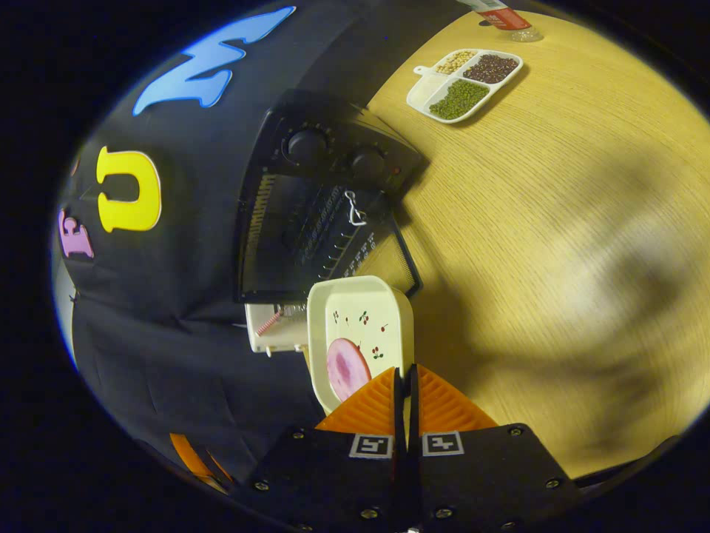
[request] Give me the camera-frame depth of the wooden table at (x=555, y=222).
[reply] Approximately 12.7 cm.
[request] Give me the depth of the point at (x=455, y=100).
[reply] Approximately 19.3 cm.
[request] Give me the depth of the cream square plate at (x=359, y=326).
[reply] Approximately 18.7 cm.
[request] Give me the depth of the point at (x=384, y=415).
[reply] Approximately 8.5 cm.
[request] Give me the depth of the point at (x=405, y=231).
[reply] Approximately 28.6 cm.
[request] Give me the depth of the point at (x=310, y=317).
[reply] Approximately 23.6 cm.
